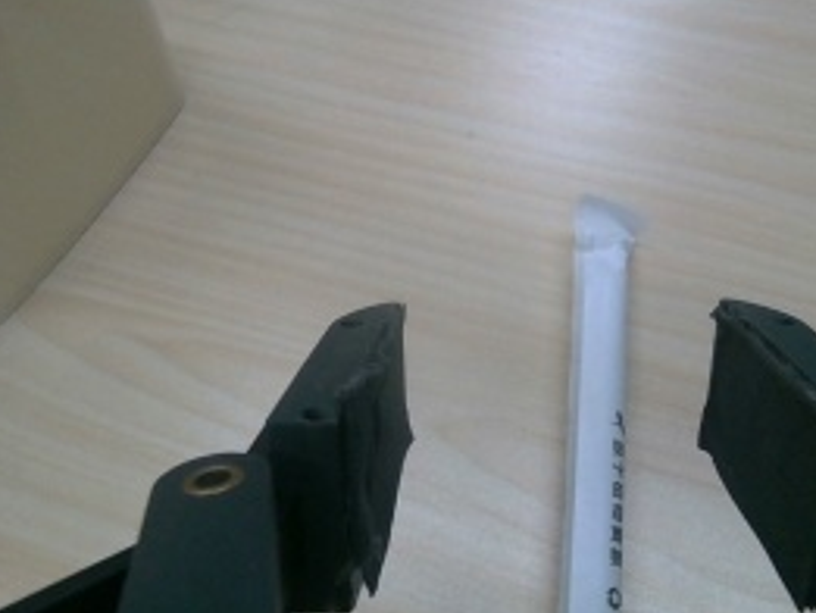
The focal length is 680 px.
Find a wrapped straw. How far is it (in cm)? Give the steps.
Pixel: (598, 430)
Endpoints: (571, 437), (624, 439)
Span in pixels = sqrt((624 - 571)^2 + (439 - 437)^2) = 53 px
Physical span ≈ 1.5 cm
Depth = focal length * physical span / span in pixels = 680 * 1.5 / 53 = 19.2 cm
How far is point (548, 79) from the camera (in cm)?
28.0
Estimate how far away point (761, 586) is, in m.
0.17
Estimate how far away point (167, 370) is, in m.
0.20
